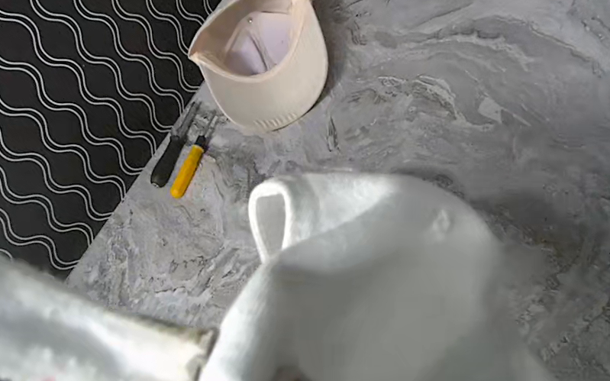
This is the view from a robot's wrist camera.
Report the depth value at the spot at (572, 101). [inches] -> Approx. 19.4 in.
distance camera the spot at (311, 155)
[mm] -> Approx. 627 mm.
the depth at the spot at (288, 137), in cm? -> Approx. 66.3 cm.
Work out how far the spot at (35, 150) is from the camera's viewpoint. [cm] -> Approx. 71.0 cm.
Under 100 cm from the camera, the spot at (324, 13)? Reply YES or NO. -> YES.
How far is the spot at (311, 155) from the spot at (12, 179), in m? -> Approx. 0.400 m.
